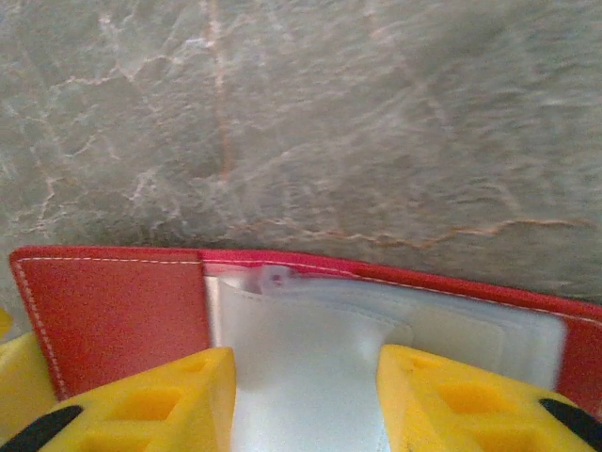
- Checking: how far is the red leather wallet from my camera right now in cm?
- Its depth is about 11.1 cm.
